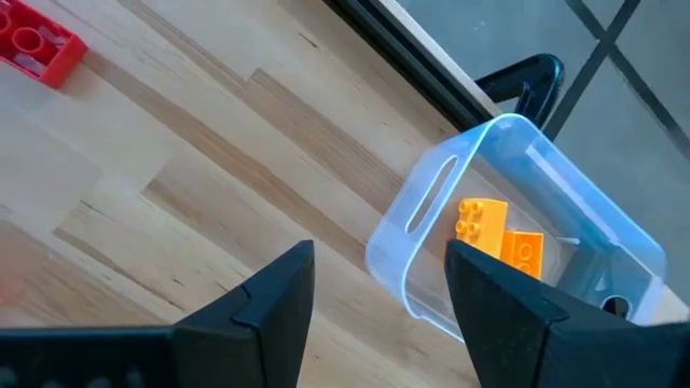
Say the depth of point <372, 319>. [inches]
10.7 inches
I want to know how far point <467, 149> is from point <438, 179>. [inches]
1.1 inches
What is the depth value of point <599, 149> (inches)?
58.2 inches
